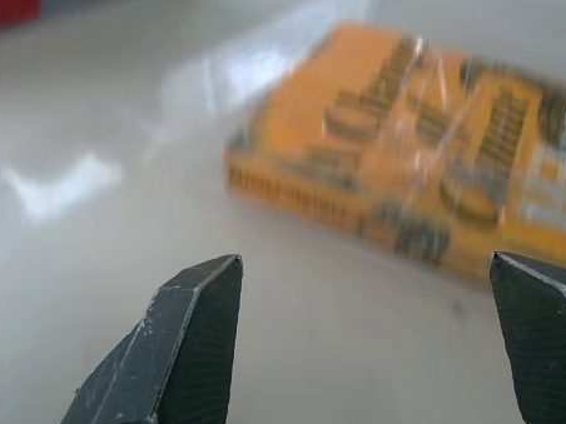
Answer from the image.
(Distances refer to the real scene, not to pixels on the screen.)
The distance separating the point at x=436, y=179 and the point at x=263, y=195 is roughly seven centimetres.
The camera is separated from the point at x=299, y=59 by thirty-one centimetres.
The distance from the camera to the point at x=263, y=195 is twenty-one centimetres.
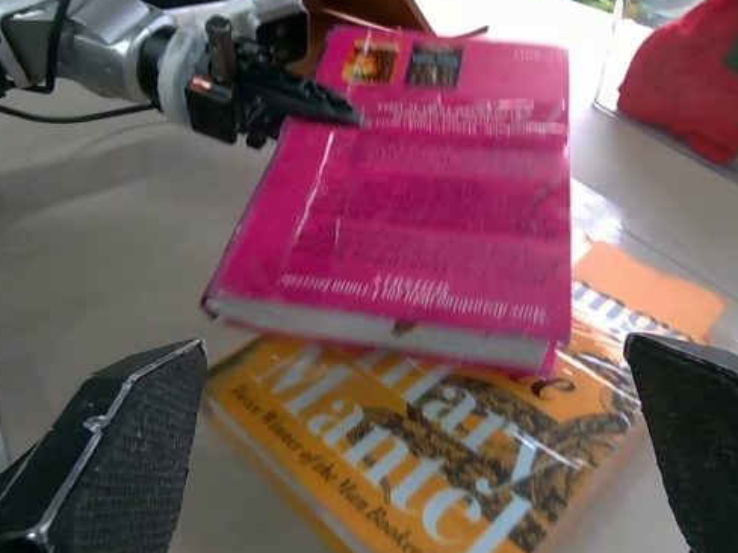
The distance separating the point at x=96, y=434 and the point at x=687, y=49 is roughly forty-eight centimetres.
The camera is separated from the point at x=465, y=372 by twenty-five centimetres.
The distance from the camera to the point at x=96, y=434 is seven centimetres.
